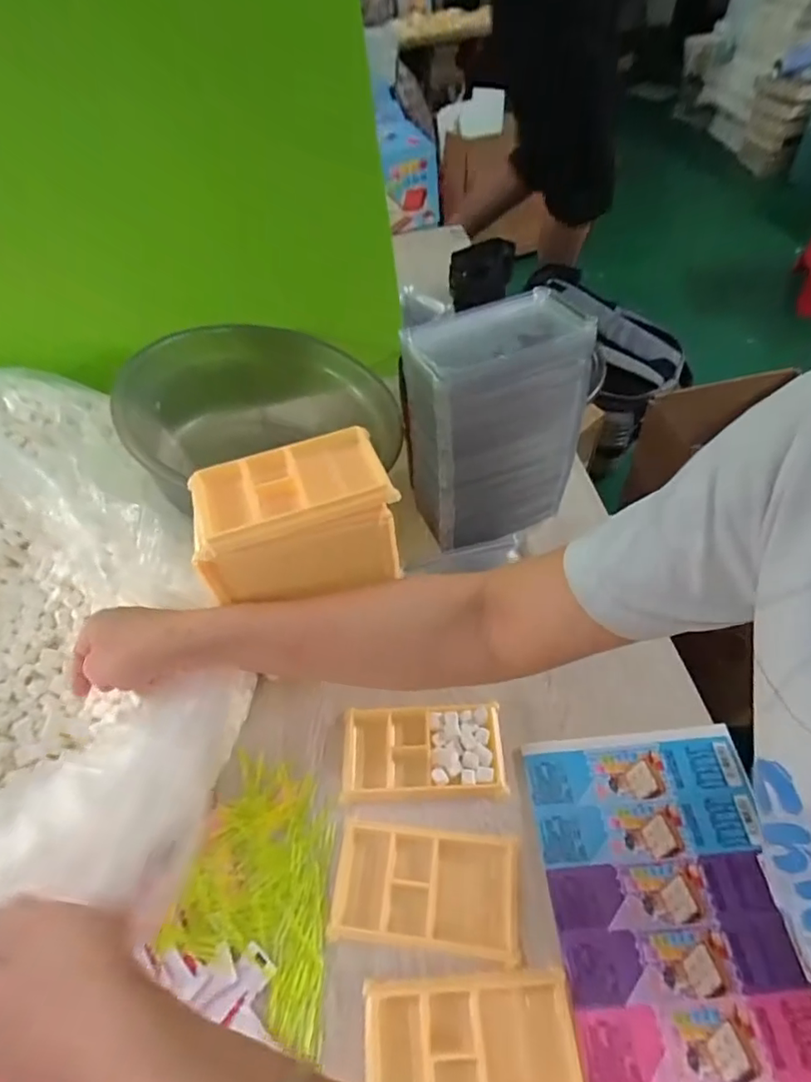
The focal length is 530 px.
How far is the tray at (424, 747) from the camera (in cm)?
45.7
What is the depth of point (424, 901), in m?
0.388
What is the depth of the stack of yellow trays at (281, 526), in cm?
39.5
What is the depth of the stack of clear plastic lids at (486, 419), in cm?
50.6
